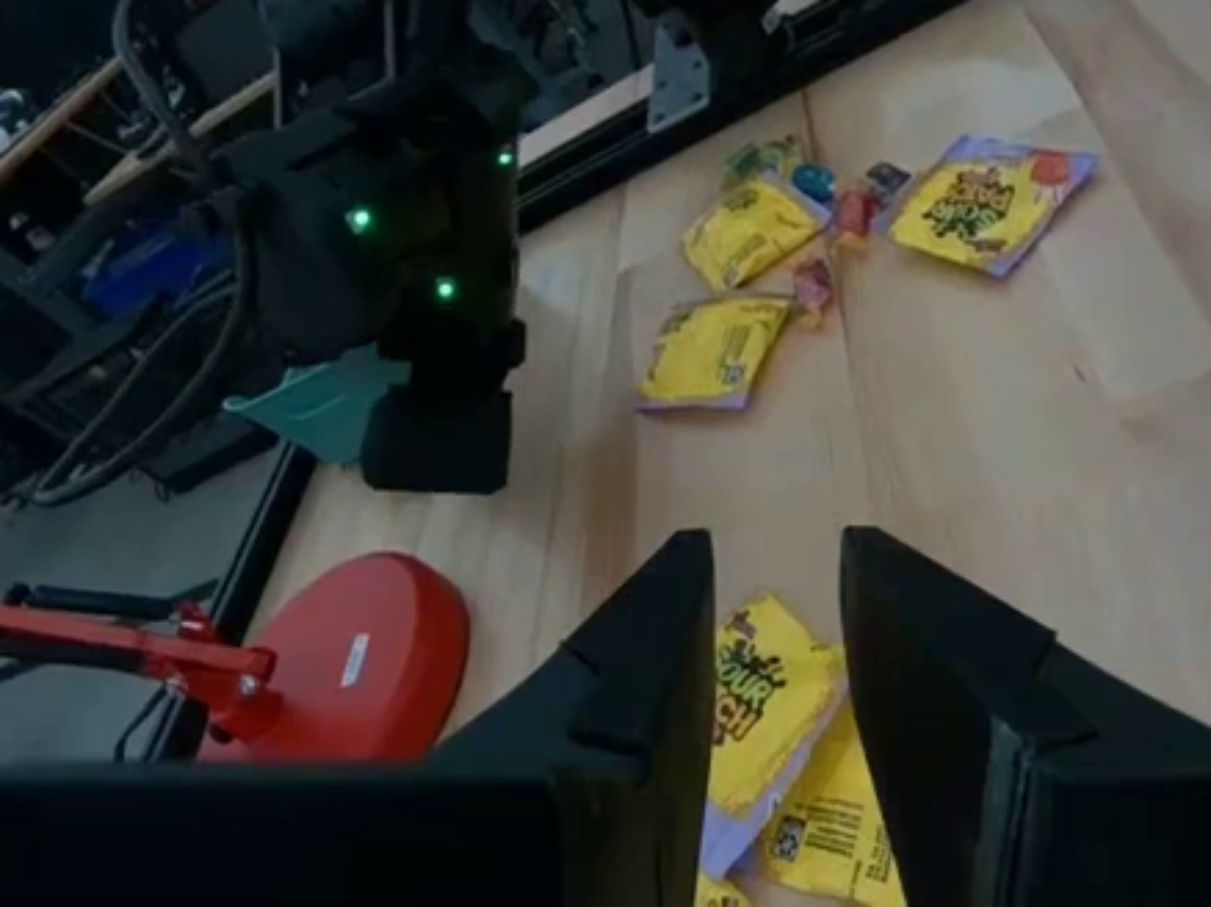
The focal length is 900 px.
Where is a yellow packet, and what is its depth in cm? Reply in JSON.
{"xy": [767, 217], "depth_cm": 50.7}
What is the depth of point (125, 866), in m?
0.036
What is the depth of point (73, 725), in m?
2.279
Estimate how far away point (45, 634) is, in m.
0.365
